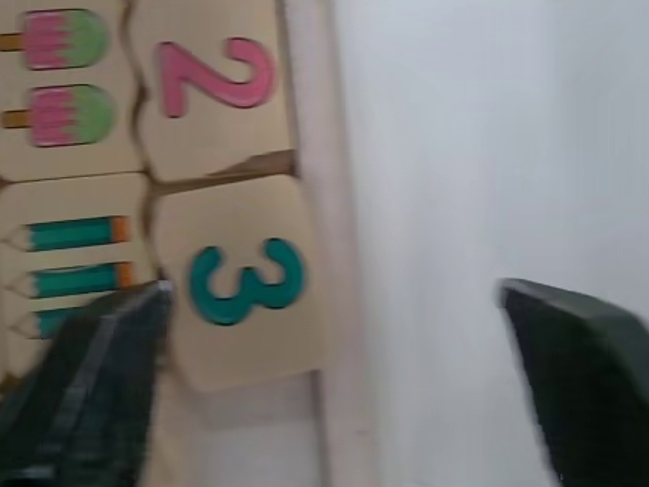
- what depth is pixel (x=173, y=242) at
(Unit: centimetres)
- 10.3 centimetres
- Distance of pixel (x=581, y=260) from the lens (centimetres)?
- 12.5 centimetres
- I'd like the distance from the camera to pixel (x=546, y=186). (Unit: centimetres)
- 12.4 centimetres
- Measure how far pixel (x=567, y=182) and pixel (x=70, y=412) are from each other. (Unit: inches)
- 4.2 inches
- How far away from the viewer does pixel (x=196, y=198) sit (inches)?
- 4.1 inches
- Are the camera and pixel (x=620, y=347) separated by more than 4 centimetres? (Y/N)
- Y
